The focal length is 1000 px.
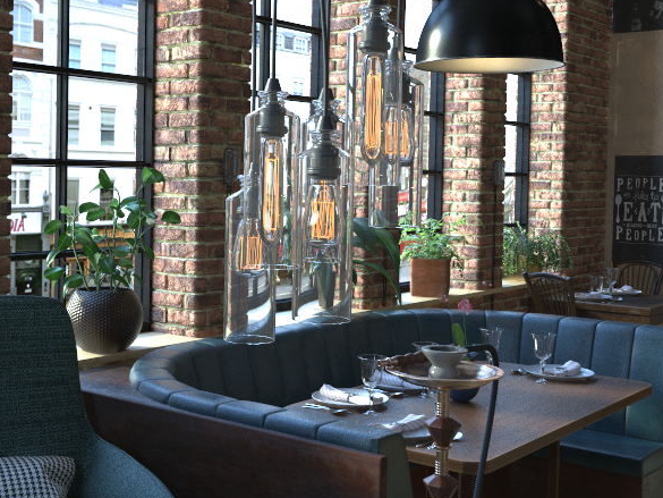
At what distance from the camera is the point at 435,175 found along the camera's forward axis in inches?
236

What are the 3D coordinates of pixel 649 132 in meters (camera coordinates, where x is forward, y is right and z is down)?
(7.33, 2.23, -0.83)

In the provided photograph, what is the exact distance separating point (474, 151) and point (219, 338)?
2.52 m

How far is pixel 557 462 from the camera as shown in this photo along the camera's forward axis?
3993 mm

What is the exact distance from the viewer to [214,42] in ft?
12.7

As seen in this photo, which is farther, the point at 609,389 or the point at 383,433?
the point at 609,389

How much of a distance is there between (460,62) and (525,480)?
1822 millimetres

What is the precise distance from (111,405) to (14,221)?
2.95 ft

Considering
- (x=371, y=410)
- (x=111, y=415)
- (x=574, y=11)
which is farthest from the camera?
(x=574, y=11)

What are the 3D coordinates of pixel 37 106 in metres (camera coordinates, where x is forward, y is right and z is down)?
(3.53, -1.07, -0.52)

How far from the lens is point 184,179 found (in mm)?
3895

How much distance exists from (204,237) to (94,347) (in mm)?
663

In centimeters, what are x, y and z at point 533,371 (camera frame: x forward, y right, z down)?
(427, 82, 50)

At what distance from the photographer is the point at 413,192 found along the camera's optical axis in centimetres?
149

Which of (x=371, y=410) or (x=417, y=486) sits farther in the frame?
(x=417, y=486)

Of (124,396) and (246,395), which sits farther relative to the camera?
(246,395)

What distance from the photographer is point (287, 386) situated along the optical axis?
4041 millimetres

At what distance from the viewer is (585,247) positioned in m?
7.23

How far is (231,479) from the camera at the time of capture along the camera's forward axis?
271 cm

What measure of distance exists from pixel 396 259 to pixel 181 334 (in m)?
1.25

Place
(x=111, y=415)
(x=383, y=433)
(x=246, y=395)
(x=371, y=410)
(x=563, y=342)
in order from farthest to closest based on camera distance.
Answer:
(x=563, y=342)
(x=246, y=395)
(x=371, y=410)
(x=111, y=415)
(x=383, y=433)

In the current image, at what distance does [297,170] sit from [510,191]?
225 inches

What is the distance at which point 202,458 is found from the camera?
277 cm
